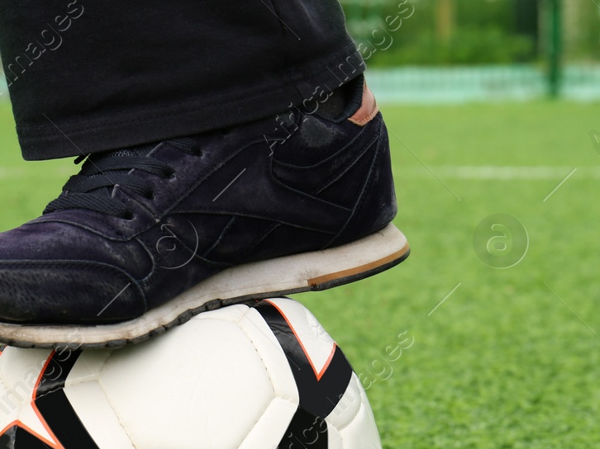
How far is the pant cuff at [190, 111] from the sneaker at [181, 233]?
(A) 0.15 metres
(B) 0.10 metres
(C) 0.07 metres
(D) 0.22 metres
C

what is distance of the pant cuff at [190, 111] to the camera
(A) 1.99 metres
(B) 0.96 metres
B

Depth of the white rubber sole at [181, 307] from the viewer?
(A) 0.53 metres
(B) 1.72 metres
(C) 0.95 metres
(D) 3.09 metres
C

